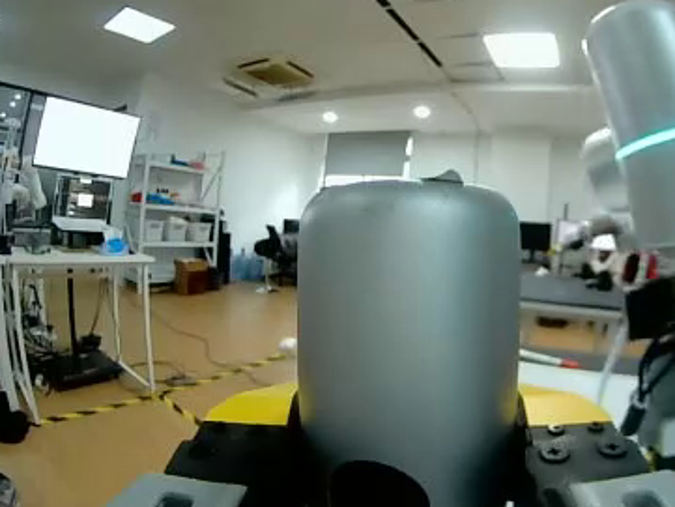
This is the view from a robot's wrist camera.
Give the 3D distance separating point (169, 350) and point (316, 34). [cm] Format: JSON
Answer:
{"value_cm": 282.9}
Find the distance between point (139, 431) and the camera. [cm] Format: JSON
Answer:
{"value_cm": 153.9}
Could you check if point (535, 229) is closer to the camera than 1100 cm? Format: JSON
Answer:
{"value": true}
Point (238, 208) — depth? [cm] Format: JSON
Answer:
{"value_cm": 546.7}
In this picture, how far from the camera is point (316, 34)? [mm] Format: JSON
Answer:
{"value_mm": 3120}
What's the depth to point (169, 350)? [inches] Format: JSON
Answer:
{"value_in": 102.9}
